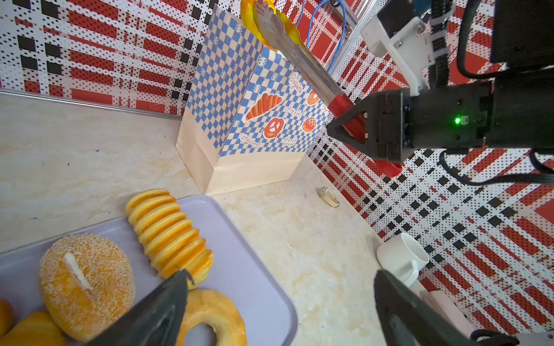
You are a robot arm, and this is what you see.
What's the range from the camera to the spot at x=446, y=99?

approximately 17.2 cm

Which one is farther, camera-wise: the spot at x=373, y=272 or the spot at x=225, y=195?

the spot at x=373, y=272

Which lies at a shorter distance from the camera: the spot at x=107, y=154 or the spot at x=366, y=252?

the spot at x=107, y=154

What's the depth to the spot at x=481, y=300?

approximately 52.6 cm

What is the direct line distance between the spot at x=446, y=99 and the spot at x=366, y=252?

approximately 45.3 cm

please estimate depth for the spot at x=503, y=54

approximately 13.7 cm

